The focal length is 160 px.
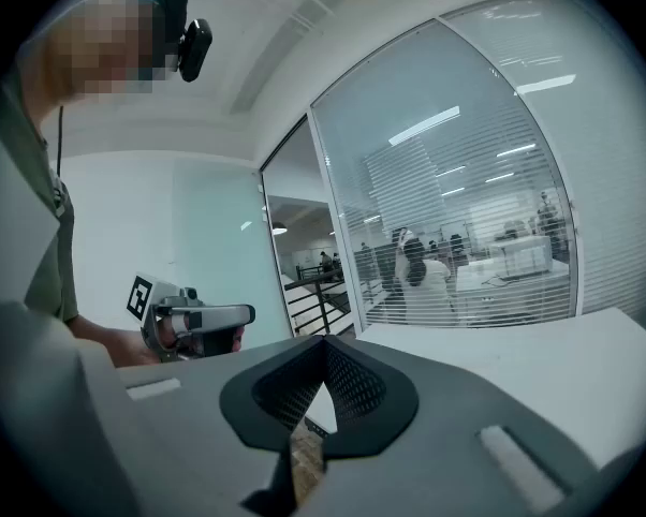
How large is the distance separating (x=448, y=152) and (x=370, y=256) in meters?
0.615

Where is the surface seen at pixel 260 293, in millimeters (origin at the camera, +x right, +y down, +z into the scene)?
(-616, 342, 1520)

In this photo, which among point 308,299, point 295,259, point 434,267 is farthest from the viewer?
point 295,259

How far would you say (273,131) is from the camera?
1.312 meters

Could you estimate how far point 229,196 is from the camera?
143.3cm

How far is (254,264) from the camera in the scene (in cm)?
152.7

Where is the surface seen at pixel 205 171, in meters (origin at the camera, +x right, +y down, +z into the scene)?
(-1.168, -0.863, 1.294)

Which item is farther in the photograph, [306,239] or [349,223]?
[306,239]

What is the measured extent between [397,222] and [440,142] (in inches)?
16.34

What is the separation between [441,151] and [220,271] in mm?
1731

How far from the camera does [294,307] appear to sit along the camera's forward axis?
214.8cm

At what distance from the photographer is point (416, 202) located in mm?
642

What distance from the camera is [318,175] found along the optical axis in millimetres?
2539

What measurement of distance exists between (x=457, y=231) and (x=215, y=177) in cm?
194.5

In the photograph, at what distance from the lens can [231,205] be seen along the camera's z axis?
1442 millimetres

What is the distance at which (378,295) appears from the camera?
84.7 cm

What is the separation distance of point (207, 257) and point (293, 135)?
1320 millimetres

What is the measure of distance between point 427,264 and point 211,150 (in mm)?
2118

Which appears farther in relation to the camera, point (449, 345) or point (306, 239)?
point (306, 239)

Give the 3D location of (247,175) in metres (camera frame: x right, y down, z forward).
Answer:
(-0.826, -0.902, 1.565)

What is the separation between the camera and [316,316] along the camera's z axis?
232.4cm

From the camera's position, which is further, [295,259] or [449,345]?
[295,259]

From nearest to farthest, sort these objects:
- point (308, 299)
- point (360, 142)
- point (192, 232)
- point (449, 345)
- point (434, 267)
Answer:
point (449, 345), point (434, 267), point (360, 142), point (192, 232), point (308, 299)
